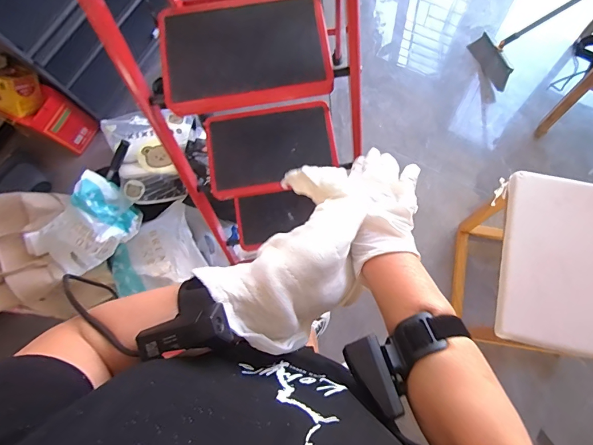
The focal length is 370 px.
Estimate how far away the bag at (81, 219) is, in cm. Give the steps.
Opposite edges: (104, 177), (31, 254)
Physical size ≈ 30.4 cm
Apparent size = √((104 − 31)² + (254 − 177)²) = 106 px
Depth = focal length × physical size / apparent size = 370 × 30.4 / 106 = 106.1 cm
